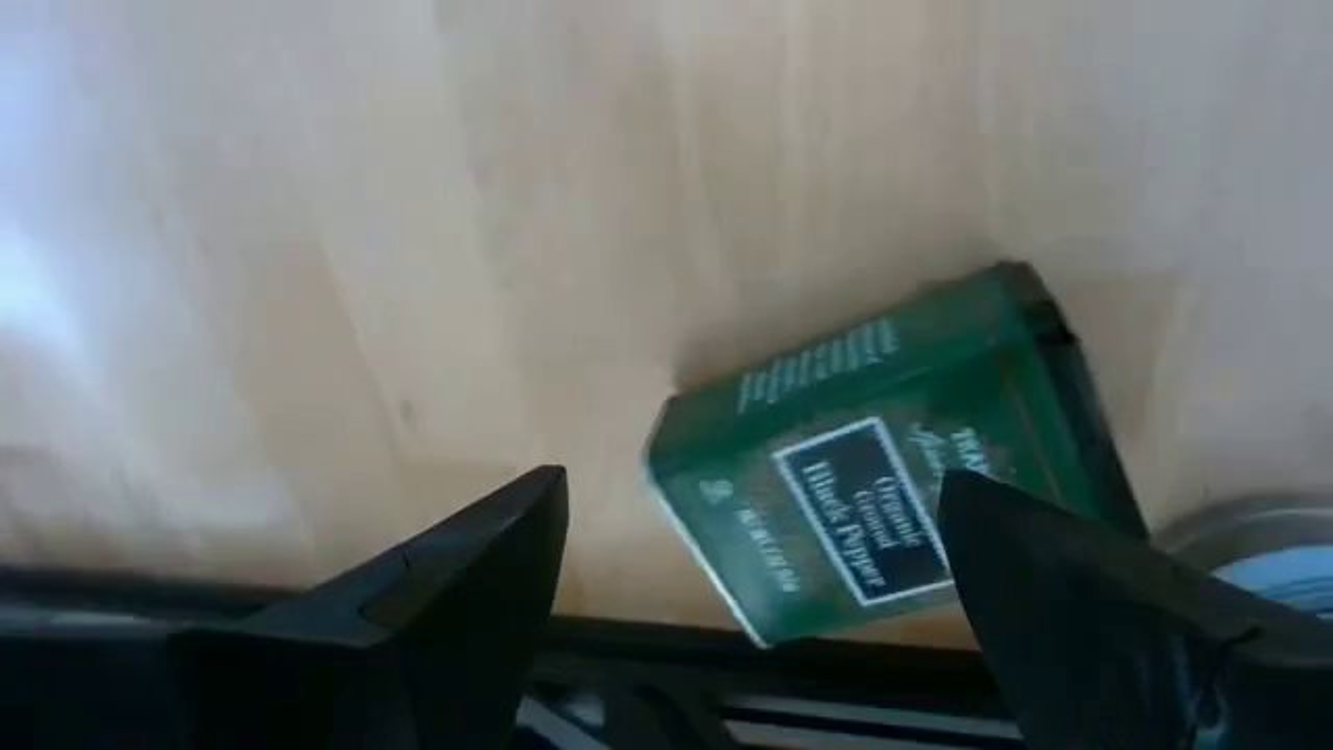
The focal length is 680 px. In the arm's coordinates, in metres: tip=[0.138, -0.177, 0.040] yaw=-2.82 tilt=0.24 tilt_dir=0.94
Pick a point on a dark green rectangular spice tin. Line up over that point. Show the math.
Dark green rectangular spice tin: at (886, 469)
Where the gripper would land: (747, 432)
Offset right in the image ≈ 0.026 m
Offset up in the image ≈ -0.002 m
Image right, in the arm's axes = (cos(yaw), sin(yaw)) = (cos(-2.82), sin(-2.82)) = (-0.949, -0.316)
Image up, in the arm's axes = (-sin(yaw), cos(yaw)) = (0.316, -0.949)
Move = offset right × image right + offset up × image up = 0.026 × (-0.949, -0.316) + (-0.002) × (0.316, -0.949) = (-0.025, -0.006) m
New position = tip + move = (0.138, -0.177) + (-0.025, -0.006) = (0.113, -0.183) m
Length of the move = √((-0.025)² + (-0.006)²) = 0.026 m
Lined up before moving (within 0.02 m)? 0.026 ≥ 0.02, so no
